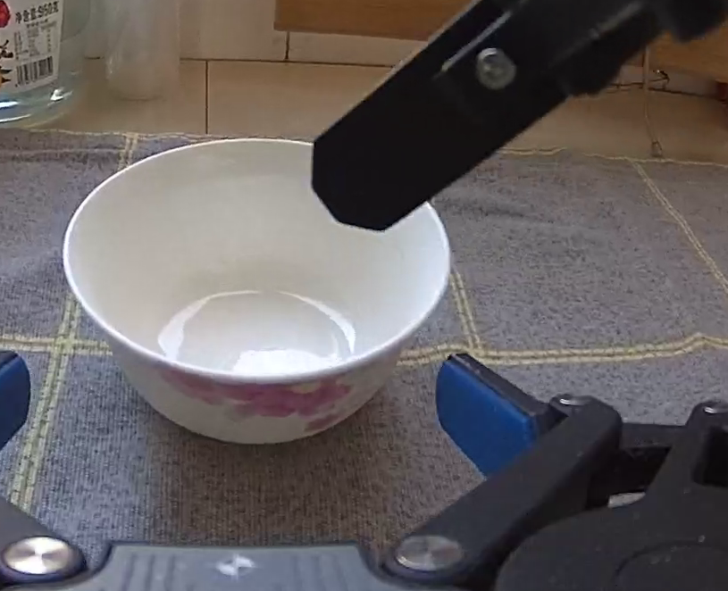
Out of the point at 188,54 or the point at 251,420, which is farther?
the point at 188,54

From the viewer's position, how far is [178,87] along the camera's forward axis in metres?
0.384

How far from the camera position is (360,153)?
10.1 centimetres

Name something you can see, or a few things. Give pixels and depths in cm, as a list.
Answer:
- grey checked mat (645, 282): 29.3 cm

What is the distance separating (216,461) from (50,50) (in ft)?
0.816

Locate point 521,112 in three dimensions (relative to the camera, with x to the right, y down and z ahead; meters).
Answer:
(0.021, -0.023, 0.085)

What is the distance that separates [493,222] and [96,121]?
0.719 ft

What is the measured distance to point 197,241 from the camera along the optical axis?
22.3 centimetres

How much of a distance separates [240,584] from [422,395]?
16.9 centimetres

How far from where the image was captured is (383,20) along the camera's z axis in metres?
0.340

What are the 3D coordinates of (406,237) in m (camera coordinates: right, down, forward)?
(0.013, -0.017, 0.206)

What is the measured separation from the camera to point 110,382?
0.204m

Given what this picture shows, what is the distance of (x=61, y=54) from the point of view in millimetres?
319

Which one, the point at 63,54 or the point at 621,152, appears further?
the point at 621,152

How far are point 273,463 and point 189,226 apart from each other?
86mm

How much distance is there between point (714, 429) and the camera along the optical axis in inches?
3.52

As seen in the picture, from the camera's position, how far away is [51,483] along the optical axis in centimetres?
17.0
